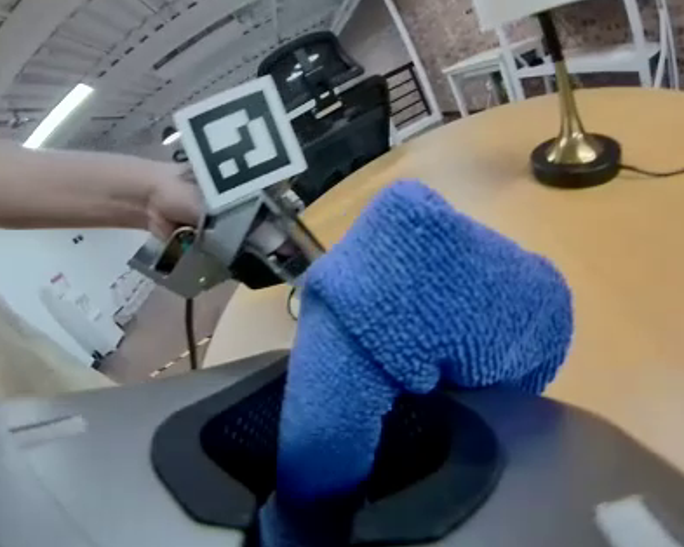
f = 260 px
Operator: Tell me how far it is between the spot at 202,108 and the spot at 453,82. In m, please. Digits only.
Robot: 2.82
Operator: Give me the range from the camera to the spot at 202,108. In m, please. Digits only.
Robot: 0.12
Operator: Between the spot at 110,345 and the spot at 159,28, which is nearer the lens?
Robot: spot at 159,28
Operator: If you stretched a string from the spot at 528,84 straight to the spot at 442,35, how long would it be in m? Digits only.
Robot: 1.29
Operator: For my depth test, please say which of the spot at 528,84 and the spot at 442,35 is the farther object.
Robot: spot at 442,35
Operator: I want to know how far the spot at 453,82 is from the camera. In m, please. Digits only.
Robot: 2.01
